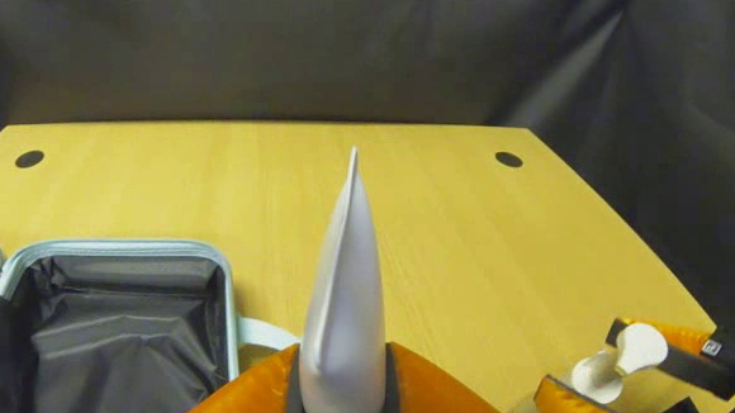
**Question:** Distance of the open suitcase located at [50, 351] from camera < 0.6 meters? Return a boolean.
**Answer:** true

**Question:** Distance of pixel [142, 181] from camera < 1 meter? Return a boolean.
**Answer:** true

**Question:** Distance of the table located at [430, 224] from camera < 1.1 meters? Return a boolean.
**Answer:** true

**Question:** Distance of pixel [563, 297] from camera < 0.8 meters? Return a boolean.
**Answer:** true

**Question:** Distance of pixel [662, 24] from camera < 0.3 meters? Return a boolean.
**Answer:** false

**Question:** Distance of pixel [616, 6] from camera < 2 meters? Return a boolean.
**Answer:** true

